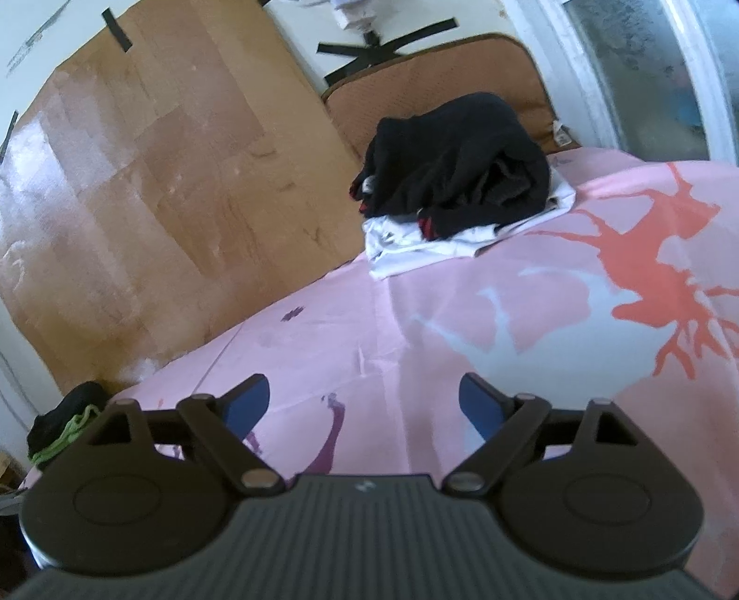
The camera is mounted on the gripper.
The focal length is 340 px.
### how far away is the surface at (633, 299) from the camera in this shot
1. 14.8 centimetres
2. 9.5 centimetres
1

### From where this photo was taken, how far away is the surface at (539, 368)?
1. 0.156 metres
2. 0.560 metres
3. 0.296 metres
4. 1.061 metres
1

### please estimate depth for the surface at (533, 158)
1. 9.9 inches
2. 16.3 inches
1

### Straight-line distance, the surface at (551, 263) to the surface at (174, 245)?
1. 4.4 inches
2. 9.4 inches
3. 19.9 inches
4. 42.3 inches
3

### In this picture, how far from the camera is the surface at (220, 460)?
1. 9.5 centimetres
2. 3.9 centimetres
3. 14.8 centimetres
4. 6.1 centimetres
4

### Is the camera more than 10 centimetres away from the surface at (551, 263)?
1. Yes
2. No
1

